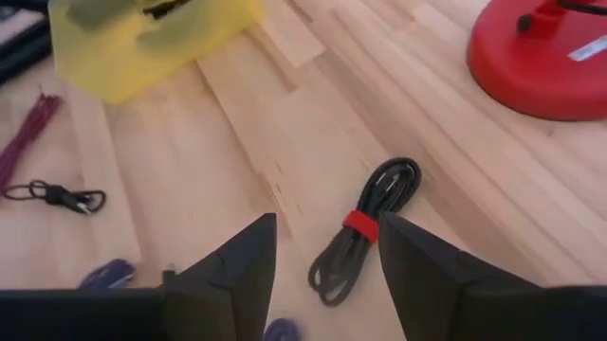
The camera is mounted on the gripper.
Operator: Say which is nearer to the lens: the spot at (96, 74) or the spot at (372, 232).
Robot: the spot at (372, 232)
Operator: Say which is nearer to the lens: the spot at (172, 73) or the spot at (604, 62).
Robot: the spot at (604, 62)
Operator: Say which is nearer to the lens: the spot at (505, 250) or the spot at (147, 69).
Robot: the spot at (505, 250)
